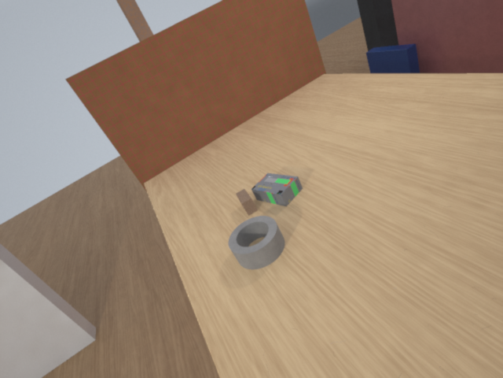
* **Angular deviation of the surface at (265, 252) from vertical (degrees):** 0 deg
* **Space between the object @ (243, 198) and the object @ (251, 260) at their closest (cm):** 8.5 centimetres
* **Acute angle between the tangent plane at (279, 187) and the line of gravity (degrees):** 90 deg
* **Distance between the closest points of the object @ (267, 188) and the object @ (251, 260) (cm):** 8.5 centimetres
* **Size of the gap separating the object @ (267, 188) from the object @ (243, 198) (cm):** 1.5 centimetres
